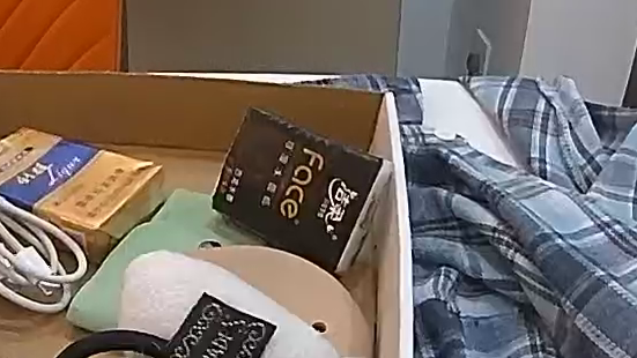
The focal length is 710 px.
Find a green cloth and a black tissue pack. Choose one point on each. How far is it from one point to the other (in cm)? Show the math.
Green cloth: at (178, 226), depth ~ 30.2 cm
Black tissue pack: at (298, 187), depth ~ 27.7 cm
Difference across the image ~ 5.2 cm
Depth difference = 30.2 - 27.7 = 2.5 cm
Distance = sqrt(difference across the image**2 + depth difference**2) = sqrt(5.2**2 + 2.5**2) = 5.8 cm
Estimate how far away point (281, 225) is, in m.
0.280
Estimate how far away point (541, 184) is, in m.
0.296
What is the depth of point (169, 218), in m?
0.306
